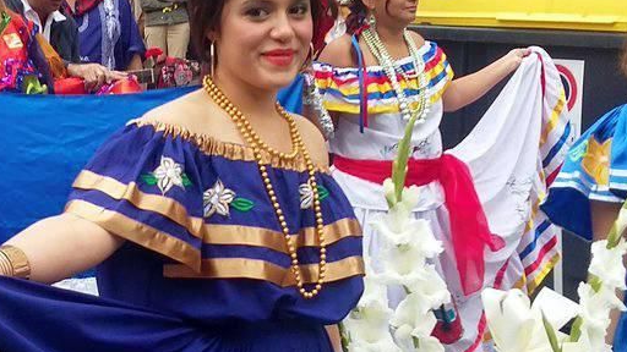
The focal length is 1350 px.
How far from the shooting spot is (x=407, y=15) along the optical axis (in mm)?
5347

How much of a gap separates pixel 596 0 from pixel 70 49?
8.11 ft

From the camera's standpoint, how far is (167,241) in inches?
90.9

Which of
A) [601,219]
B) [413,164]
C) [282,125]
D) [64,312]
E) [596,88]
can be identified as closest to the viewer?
[64,312]

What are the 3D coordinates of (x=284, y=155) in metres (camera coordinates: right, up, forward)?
(-0.05, 0.04, 2.56)

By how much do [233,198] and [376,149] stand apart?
9.53 ft

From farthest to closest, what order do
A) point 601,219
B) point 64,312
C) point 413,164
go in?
point 413,164
point 601,219
point 64,312

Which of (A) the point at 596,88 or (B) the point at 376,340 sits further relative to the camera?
(A) the point at 596,88

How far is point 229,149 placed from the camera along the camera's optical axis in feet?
8.10

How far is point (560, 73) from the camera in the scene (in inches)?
242

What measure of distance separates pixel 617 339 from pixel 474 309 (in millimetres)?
2025

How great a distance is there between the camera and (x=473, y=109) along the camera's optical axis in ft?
23.3

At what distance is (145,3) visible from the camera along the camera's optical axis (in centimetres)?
1197

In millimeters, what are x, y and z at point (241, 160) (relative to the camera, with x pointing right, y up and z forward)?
(-131, 28, 2473)

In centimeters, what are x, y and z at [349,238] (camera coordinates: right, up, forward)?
(7, -12, 257)

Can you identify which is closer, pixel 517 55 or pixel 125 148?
pixel 125 148

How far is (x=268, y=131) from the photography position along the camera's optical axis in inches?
101

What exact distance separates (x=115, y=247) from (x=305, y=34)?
544 mm

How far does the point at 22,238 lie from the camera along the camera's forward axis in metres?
2.24

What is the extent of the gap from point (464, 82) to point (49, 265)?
136 inches

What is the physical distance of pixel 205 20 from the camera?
255cm

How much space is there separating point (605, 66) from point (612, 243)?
3.73 m

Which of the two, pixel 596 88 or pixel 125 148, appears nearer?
pixel 125 148
